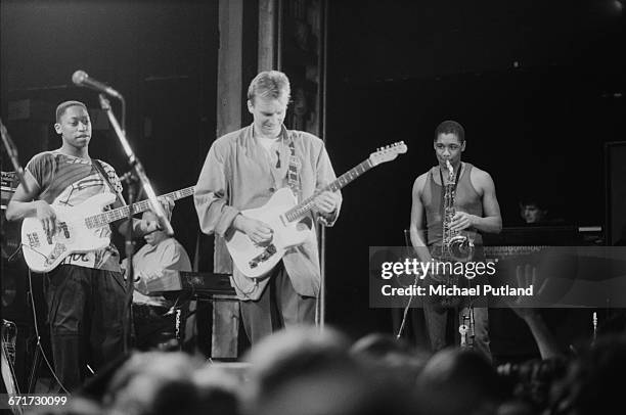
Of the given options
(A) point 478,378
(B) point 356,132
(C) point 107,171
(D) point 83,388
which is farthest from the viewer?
(B) point 356,132

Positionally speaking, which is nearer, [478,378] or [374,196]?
[478,378]

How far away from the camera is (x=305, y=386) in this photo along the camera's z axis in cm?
108

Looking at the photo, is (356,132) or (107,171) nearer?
(107,171)

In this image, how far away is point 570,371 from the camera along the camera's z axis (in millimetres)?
1673

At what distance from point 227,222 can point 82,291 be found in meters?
1.05

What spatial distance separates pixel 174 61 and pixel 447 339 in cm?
297

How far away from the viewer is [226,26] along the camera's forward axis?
660 cm

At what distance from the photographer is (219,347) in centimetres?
648

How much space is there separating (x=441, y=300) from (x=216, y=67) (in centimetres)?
237

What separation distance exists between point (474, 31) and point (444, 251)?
1894 millimetres

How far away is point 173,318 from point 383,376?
5660mm

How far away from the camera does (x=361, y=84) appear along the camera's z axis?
7203 millimetres

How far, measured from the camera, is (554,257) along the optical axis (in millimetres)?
6227

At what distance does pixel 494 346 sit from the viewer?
608 cm

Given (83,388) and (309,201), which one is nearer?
(83,388)

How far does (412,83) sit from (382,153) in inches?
48.2

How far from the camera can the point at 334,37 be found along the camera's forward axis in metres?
7.07

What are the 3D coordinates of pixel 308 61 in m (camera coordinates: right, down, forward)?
(-0.03, -1.10, 6.78)

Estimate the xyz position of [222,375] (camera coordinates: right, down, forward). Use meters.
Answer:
(-0.14, 0.27, 1.43)

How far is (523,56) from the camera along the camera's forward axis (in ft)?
22.7

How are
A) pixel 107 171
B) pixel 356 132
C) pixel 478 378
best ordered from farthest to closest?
1. pixel 356 132
2. pixel 107 171
3. pixel 478 378

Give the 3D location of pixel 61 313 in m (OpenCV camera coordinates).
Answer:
(-1.55, 0.65, 5.56)
